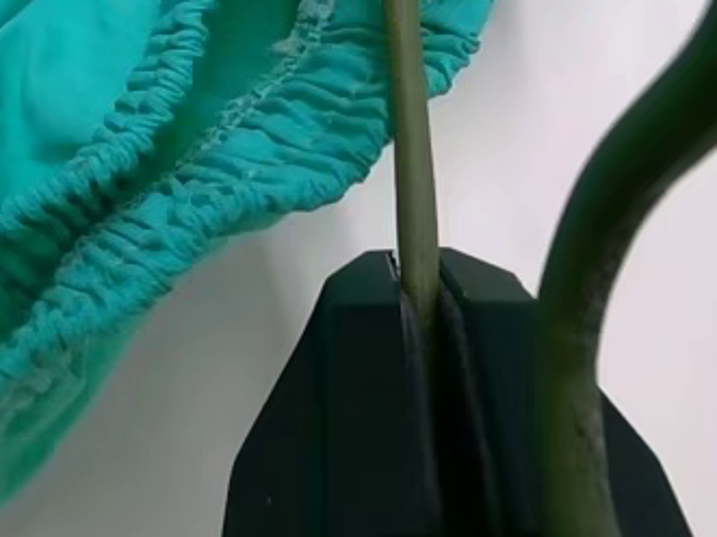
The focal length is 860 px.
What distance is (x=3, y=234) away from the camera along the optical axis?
0.084 metres

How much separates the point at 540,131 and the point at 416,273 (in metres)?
0.131

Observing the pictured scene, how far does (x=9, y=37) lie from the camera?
0.399ft

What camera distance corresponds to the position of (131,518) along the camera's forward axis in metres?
0.138

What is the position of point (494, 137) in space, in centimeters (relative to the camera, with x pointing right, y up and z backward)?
(3.1, 3.0, -19.5)

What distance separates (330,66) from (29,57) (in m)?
0.050

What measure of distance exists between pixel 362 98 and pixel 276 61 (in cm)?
1.3

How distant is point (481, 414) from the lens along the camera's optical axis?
68 millimetres

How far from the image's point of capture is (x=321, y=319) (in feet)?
0.249

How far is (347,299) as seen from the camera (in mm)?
77

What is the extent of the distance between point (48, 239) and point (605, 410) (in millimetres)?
55

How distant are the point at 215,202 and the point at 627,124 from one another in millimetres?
41

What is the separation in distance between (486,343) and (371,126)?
0.030 m

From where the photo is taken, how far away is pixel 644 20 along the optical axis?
224 mm

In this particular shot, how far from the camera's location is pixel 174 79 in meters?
0.087

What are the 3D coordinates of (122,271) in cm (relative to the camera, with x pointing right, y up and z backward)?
(-2.2, 0.0, -7.9)

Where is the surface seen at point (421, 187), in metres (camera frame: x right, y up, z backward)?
(0.006, 0.008, -0.085)

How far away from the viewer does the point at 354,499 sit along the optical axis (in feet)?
0.205
